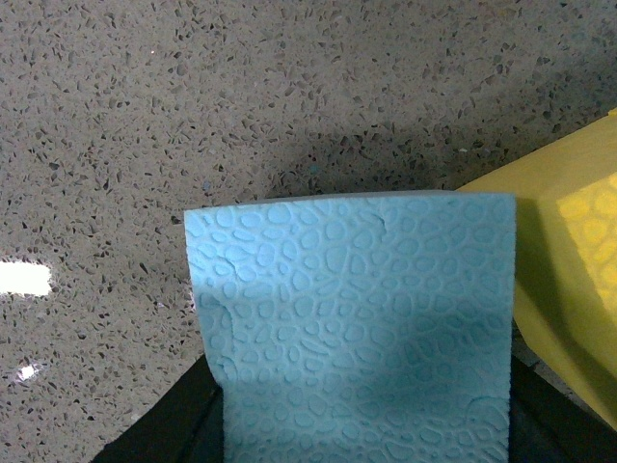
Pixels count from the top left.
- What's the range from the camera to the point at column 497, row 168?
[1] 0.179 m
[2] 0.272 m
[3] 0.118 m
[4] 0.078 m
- 3
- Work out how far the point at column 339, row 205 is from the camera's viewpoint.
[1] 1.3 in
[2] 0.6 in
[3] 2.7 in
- 3
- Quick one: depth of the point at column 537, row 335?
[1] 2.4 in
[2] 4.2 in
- 2
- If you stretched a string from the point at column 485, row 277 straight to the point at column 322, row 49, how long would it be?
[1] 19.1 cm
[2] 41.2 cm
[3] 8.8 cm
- 3
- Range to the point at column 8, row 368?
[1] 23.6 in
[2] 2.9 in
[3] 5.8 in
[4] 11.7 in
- 3
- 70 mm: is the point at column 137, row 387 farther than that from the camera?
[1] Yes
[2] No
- 1
